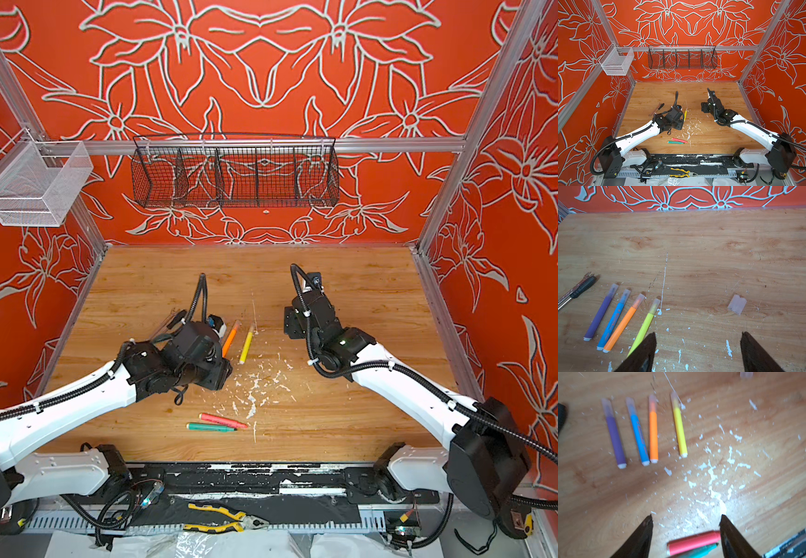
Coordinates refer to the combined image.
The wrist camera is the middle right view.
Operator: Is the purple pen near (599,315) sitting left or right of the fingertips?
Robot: My answer: left.
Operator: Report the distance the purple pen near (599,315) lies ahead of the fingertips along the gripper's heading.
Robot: 162 millimeters along the approach axis.
